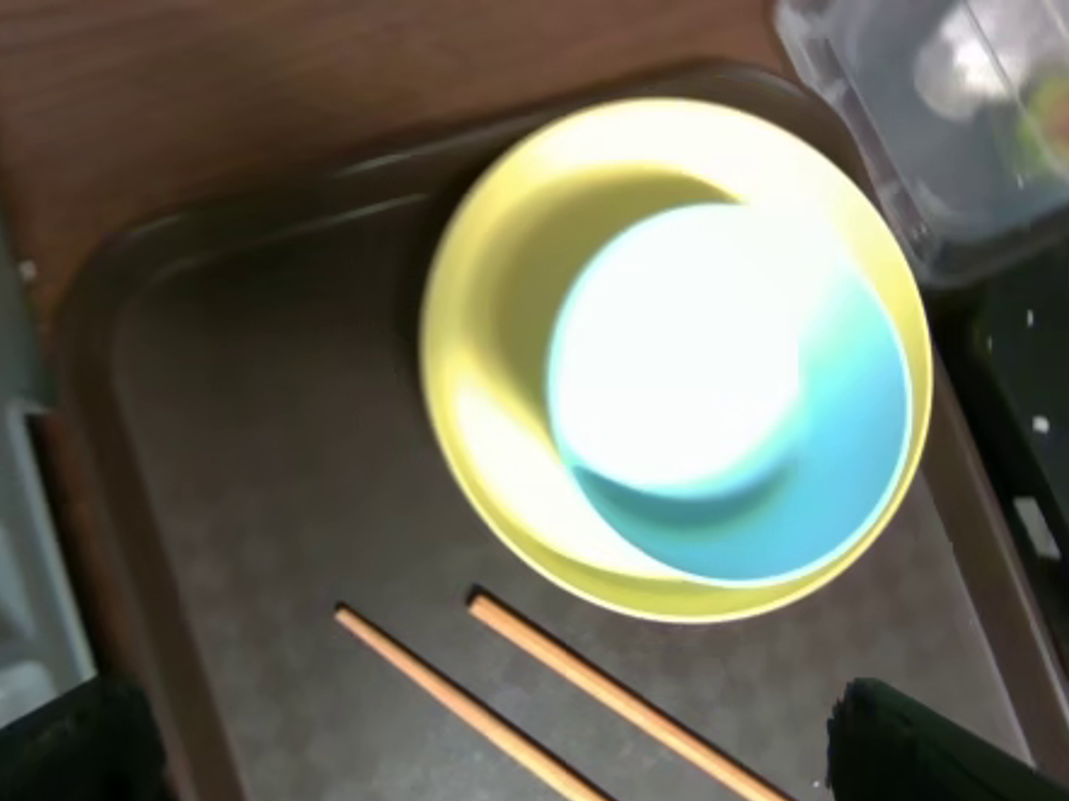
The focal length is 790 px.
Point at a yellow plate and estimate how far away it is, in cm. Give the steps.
Location: (637, 158)
Edges: (677, 100), (677, 620)
Size in the image = 620 - 100 = 520 px
Real size: about 18.6 cm
Distance from the camera = focal length * real size / size in the image = 790 * 18.6 / 520 = 28.3 cm
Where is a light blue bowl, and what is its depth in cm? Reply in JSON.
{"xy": [748, 528], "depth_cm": 27.4}
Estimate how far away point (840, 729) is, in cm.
9.5
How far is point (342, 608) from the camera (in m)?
0.265
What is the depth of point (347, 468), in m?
0.273
